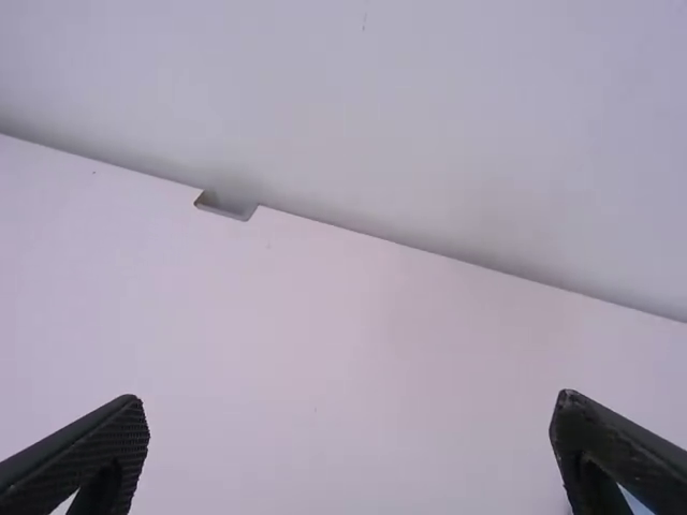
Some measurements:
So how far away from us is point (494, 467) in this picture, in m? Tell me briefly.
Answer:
Point (494, 467) sits 0.307 m from the camera.
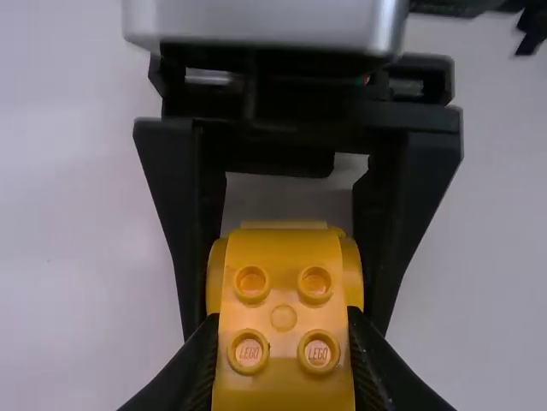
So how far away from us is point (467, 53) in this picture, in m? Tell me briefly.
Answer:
Point (467, 53) sits 0.232 m from the camera.
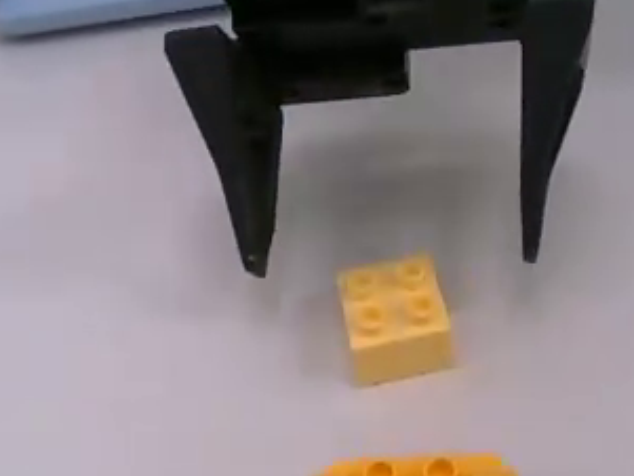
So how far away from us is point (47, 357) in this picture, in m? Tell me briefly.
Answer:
Point (47, 357) sits 0.300 m from the camera.
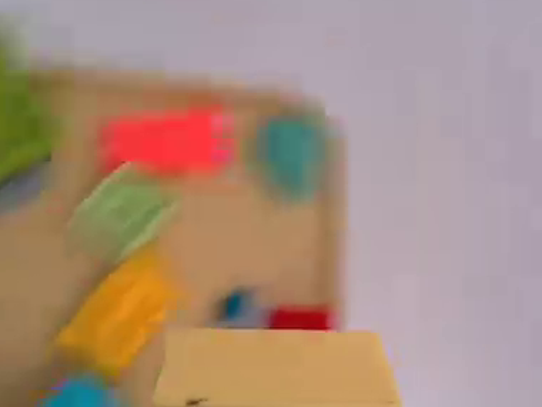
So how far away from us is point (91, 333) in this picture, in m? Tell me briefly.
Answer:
Point (91, 333) sits 0.247 m from the camera.
